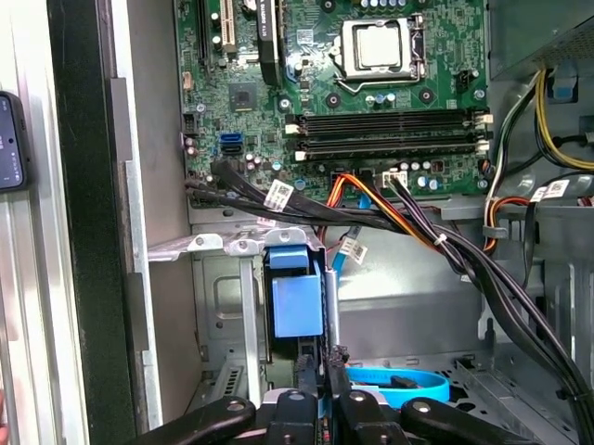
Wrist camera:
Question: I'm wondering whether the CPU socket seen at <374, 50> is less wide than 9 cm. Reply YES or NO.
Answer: YES

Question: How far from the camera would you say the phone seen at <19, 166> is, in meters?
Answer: Looks like 0.294 m.

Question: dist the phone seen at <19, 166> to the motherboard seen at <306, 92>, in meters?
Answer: I'd say 0.239 m.

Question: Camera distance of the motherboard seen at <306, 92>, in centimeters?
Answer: Looks like 29.1 cm.

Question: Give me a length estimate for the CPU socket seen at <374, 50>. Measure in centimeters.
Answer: I'd put the CPU socket seen at <374, 50> at 7.4 cm.

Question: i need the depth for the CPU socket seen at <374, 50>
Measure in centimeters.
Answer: That's 28.7 cm.

